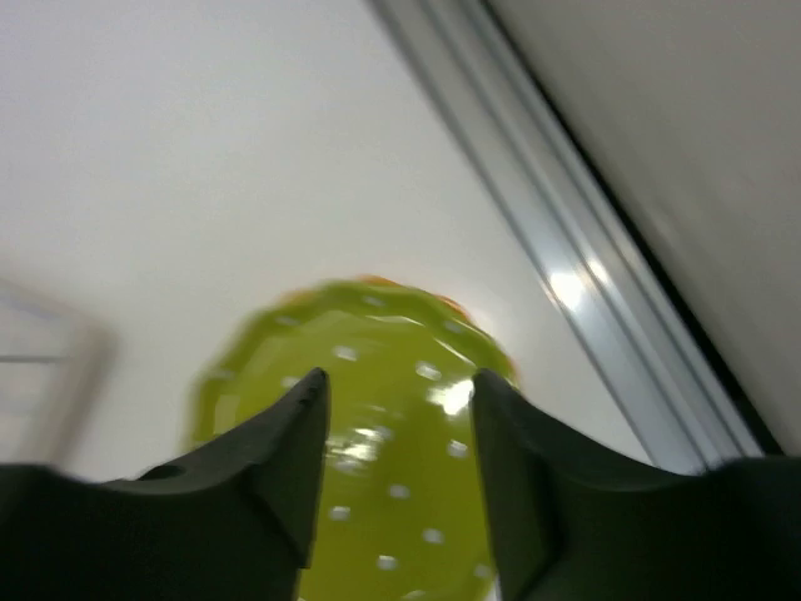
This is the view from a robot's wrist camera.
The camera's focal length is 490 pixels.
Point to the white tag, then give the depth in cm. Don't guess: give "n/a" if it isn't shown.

n/a

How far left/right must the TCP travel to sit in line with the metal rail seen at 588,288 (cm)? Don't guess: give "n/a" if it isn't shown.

Right 11.9 centimeters.

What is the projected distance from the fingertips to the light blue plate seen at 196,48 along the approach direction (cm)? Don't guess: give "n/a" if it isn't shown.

n/a

